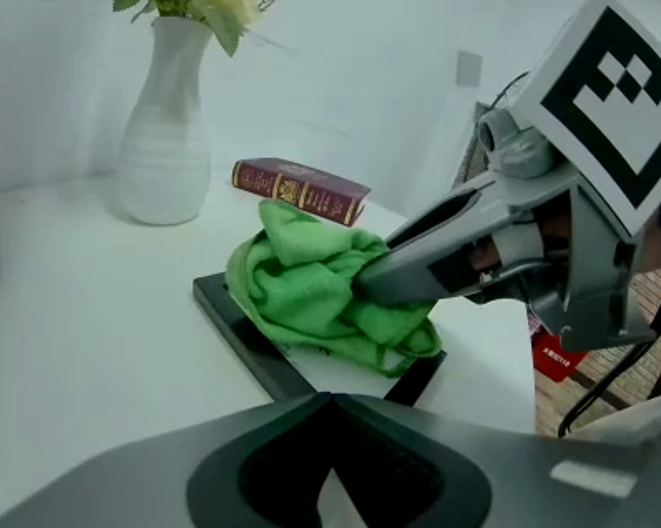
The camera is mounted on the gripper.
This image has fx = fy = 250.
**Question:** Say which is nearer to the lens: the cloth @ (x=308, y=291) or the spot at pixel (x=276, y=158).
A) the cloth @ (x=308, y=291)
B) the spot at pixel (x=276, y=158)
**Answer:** A) the cloth @ (x=308, y=291)

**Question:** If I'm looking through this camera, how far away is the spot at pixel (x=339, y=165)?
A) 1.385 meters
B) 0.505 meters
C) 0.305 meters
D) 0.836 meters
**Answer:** D) 0.836 meters

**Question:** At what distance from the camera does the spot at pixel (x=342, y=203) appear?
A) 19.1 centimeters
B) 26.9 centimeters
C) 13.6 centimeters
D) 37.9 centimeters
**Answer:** D) 37.9 centimeters

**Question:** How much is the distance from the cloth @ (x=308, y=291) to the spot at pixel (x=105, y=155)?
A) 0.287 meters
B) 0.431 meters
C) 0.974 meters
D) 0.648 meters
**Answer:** B) 0.431 meters

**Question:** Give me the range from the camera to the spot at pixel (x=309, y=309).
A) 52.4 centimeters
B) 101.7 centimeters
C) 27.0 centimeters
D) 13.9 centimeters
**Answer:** D) 13.9 centimeters

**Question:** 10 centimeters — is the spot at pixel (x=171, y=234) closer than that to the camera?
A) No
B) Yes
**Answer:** A) No

